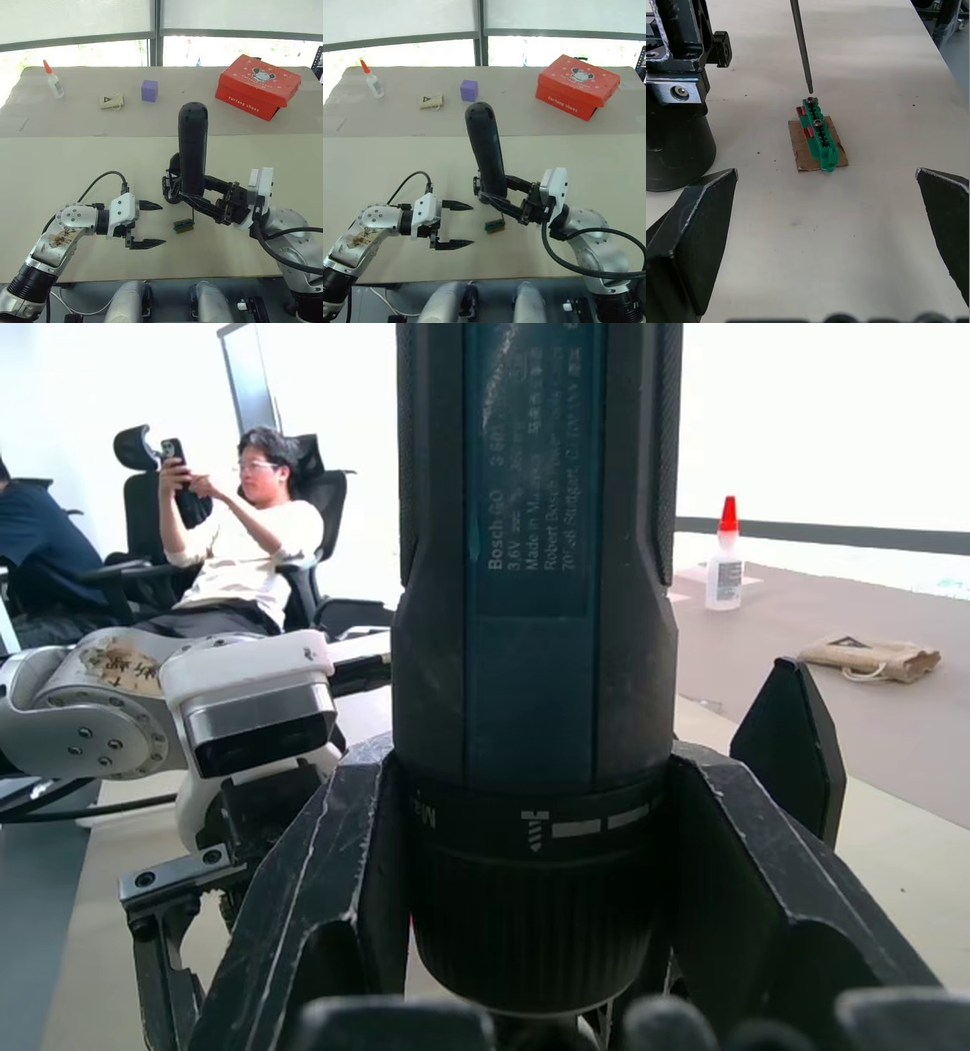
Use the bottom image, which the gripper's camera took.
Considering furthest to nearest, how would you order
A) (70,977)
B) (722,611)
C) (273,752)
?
(722,611) > (70,977) > (273,752)

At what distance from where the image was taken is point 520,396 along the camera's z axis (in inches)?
2.58

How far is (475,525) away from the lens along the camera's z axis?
0.067 metres

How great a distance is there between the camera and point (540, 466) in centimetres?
6.6

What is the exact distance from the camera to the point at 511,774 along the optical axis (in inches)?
2.78

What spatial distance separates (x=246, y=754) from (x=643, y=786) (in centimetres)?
13.0

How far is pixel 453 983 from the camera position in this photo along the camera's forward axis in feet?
0.274

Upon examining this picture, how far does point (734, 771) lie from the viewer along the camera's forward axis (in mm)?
74

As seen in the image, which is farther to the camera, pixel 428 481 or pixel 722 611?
pixel 722 611

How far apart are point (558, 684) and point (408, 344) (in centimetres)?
4.4

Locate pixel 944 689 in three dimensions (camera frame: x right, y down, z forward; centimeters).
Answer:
(32.6, 0.6, 42.6)

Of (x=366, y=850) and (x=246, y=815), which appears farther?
(x=246, y=815)

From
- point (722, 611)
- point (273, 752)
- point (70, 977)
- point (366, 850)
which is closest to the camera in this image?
point (366, 850)

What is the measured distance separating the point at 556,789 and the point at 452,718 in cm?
1.5

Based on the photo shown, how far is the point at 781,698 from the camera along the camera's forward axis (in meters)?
0.130

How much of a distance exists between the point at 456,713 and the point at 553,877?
23 mm

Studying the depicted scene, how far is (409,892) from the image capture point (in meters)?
0.083

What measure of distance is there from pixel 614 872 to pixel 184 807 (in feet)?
0.506

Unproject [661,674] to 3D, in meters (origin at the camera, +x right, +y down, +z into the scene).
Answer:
(0.021, -0.001, 0.073)

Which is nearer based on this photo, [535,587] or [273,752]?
[535,587]

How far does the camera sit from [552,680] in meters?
0.069

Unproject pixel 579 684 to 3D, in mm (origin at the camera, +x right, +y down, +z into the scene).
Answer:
(10, 0, 69)

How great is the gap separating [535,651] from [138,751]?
0.246 meters
